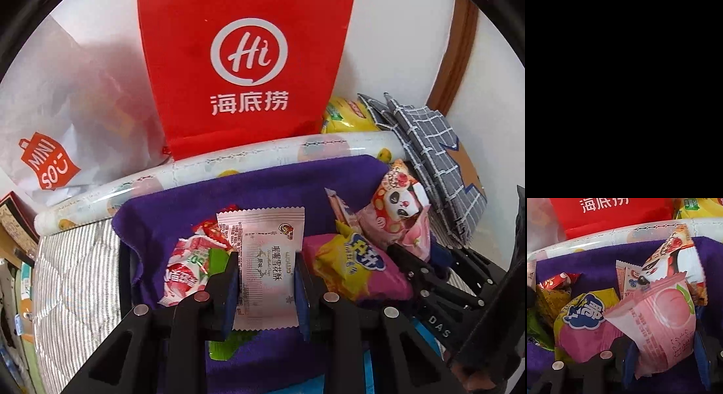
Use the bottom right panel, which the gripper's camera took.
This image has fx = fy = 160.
How far back is pixel (604, 205) relative to the pink peach packet near (663, 317), as seen by the camera?
Answer: 16.0cm.
Between the yellow bag near (708, 205) and the panda packet near (682, 259), which is nearer the lens?
Answer: The panda packet.
Need depth of pixel (561, 303) from the camera.
Answer: 19.6cm.
Give me the depth of pixel (586, 230).
Answer: 30.4cm.
